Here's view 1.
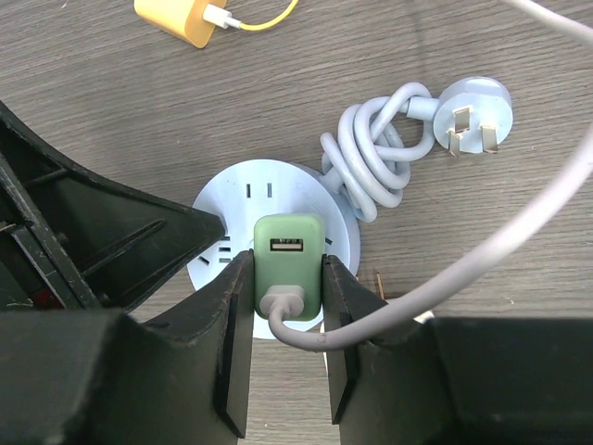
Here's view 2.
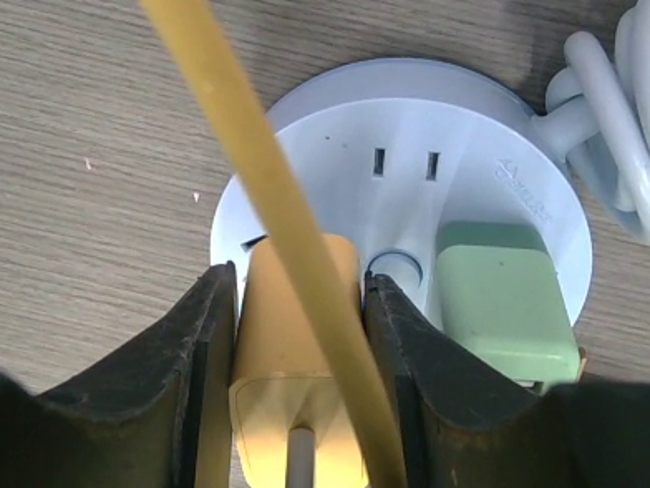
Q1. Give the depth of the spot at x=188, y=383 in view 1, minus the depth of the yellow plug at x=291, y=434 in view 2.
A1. -6.1 cm.

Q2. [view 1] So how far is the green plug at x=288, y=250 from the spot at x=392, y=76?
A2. 13.4 cm.

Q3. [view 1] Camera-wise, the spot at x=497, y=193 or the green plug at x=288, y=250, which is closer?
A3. The green plug at x=288, y=250.

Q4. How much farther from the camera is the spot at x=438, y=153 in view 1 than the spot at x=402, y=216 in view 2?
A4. 4.4 cm.

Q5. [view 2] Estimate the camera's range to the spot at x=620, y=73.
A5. 13.5 cm.

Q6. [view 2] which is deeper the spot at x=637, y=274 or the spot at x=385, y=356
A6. The spot at x=637, y=274.

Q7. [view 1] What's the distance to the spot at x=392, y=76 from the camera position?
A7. 21.0 cm.

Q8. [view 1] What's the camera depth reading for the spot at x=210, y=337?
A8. 7.6 cm.

